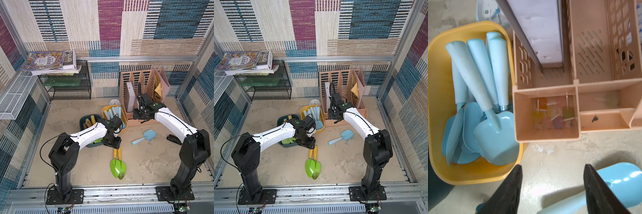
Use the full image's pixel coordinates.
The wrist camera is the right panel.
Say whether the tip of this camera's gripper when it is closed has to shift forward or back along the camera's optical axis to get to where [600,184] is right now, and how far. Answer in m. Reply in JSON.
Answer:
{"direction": "back", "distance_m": 0.026}

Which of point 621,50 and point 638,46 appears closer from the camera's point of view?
point 638,46

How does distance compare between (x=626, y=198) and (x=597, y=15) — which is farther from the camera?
(x=597, y=15)

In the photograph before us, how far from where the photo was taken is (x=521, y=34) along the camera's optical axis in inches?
5.29

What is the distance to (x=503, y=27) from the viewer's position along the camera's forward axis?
24.7cm

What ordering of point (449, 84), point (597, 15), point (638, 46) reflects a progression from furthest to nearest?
point (449, 84), point (597, 15), point (638, 46)

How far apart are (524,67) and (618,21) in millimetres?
171

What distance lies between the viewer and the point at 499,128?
0.232 metres

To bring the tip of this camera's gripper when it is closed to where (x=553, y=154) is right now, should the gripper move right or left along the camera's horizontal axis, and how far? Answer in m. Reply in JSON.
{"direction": "right", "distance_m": 0.025}

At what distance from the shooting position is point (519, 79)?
0.177 metres

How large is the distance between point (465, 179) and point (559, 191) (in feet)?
0.552

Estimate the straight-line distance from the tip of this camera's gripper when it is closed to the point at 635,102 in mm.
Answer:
143

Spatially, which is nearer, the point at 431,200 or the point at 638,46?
the point at 638,46

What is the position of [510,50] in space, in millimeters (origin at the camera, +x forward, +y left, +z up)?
(202, 38, 85)

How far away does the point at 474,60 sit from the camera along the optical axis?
8.17 inches

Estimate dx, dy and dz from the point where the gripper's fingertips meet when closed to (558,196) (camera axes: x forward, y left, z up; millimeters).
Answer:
(141, -33, -115)

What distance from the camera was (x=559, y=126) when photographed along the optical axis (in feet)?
0.743

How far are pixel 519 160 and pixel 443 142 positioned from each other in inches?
6.02

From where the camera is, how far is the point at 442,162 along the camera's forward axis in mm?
235

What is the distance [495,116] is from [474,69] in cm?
7.8

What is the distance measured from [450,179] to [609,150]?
28.1 cm

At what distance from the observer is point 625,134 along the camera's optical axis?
207 millimetres

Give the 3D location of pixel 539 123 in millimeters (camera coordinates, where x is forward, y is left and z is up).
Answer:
(239, -11, -29)

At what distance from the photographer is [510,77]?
23.0cm

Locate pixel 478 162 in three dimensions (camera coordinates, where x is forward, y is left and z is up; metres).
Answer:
(0.255, 0.108, -0.101)

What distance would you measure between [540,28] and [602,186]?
0.466 ft

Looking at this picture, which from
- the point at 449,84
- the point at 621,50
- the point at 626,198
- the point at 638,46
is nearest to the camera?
the point at 638,46
